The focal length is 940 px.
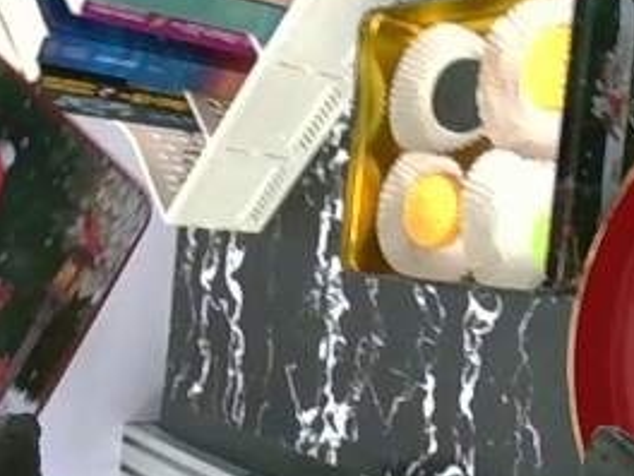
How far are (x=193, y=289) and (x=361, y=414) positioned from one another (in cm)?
25.3

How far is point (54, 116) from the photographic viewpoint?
0.399 metres

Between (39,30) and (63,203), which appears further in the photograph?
(39,30)

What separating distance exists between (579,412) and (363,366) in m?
0.207

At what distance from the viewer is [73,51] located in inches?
24.83

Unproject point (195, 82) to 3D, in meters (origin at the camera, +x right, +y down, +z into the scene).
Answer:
(-0.088, -0.111, 0.696)

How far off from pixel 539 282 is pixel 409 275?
0.098 metres

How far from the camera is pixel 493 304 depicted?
58.4 cm

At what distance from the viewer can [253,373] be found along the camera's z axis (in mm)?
778

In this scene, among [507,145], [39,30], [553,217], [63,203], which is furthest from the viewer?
[39,30]

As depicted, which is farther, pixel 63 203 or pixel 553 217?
pixel 553 217

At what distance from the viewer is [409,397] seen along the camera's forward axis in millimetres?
635

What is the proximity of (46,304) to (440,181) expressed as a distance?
0.956 ft

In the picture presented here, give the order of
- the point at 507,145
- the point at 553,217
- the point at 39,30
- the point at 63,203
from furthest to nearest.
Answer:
the point at 39,30, the point at 507,145, the point at 553,217, the point at 63,203

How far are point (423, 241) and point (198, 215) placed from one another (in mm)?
203

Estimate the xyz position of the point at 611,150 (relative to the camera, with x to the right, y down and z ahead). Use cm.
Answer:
(15.8, -4.6, 51.0)

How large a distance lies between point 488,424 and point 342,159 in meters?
0.233

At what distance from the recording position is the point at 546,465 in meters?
0.543

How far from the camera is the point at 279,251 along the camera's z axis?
761 millimetres

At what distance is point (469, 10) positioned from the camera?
1.894 feet

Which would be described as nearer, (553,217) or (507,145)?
(553,217)

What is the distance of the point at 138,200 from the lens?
429 millimetres

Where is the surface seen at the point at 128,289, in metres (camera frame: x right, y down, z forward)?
(-0.187, 0.052, 0.932)
